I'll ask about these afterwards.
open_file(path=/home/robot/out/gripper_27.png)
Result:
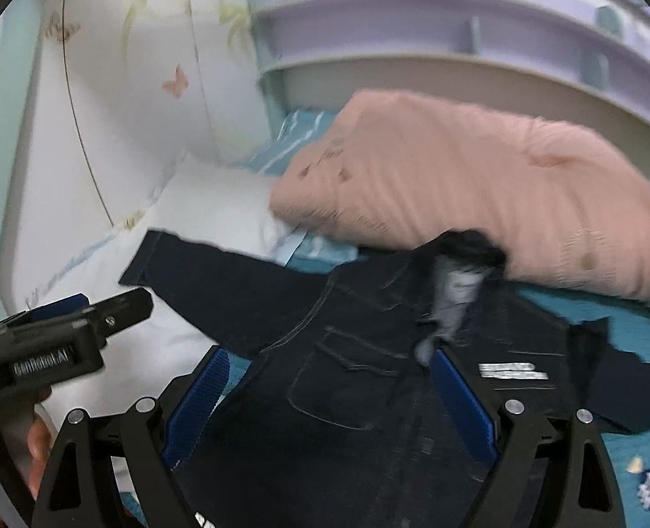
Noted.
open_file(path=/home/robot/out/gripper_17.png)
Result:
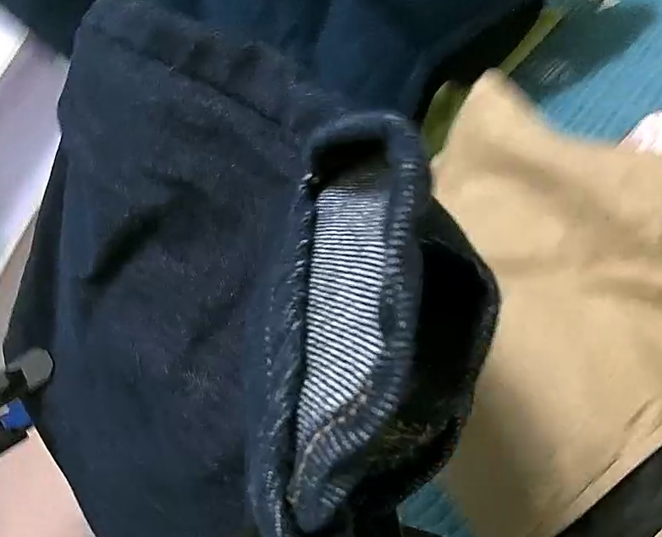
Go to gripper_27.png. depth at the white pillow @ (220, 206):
53.6cm
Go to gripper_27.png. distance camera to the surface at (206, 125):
69.2cm
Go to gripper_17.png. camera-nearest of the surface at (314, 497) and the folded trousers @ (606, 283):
The surface at (314, 497)
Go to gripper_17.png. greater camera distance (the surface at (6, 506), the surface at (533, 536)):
The surface at (6, 506)
